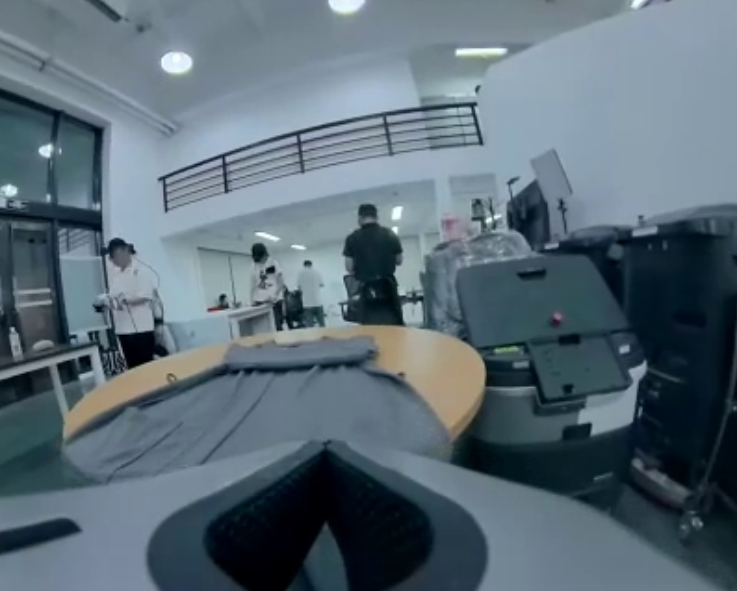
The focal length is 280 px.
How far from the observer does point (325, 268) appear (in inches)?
313.58

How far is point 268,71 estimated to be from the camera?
435.7 cm

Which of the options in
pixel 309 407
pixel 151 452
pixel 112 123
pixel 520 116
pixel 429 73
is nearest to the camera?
pixel 151 452

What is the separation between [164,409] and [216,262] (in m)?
7.407

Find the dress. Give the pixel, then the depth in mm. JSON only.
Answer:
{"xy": [255, 402], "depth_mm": 430}

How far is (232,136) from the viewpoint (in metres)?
4.601

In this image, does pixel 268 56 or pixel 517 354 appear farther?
pixel 268 56

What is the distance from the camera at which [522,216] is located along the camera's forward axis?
2.761m

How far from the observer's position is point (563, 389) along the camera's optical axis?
23.46 inches

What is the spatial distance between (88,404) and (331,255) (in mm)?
7688

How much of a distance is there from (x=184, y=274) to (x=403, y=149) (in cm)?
509.0

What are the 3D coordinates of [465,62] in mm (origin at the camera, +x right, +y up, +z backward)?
(2155, 4814, -4844)

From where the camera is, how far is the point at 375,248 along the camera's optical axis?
218.1 cm

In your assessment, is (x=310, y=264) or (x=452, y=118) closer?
(x=452, y=118)

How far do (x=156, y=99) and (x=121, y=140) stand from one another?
1277 millimetres

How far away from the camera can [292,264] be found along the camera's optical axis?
7996 millimetres

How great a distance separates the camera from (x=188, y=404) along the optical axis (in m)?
0.420

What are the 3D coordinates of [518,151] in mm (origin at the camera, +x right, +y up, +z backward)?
(1903, 1771, -3147)
